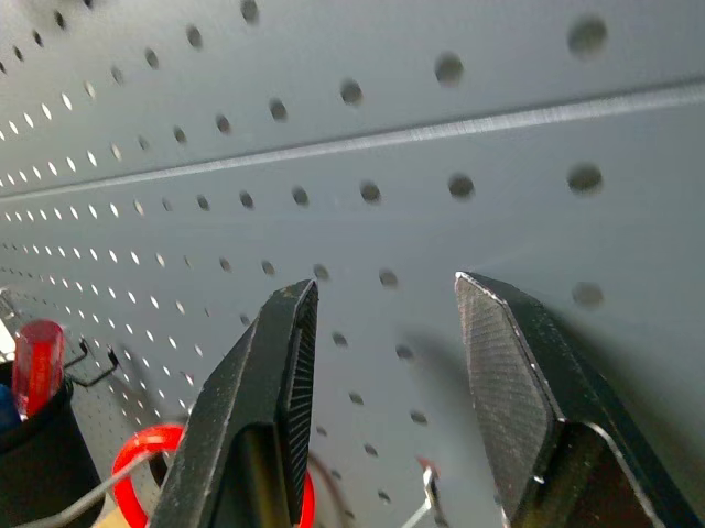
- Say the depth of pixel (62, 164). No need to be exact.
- Approximately 22 centimeters.
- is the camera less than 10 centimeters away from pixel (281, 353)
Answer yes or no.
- yes
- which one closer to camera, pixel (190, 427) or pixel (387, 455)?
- pixel (190, 427)
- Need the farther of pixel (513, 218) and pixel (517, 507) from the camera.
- Farther: pixel (513, 218)
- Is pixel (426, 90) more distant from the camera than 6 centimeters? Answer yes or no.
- yes
